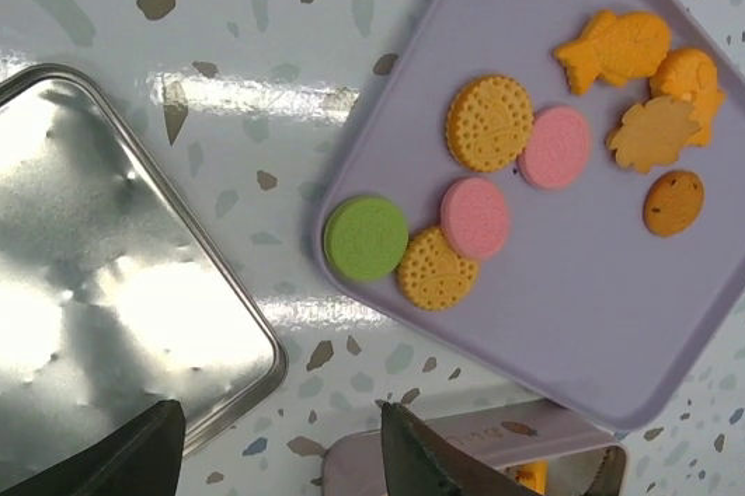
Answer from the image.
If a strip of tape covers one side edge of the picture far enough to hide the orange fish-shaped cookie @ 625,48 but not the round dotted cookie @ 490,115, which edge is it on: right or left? right
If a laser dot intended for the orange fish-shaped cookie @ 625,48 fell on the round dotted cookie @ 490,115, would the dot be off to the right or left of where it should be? left
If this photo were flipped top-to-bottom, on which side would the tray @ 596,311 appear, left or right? right
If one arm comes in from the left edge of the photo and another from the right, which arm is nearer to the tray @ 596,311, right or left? right
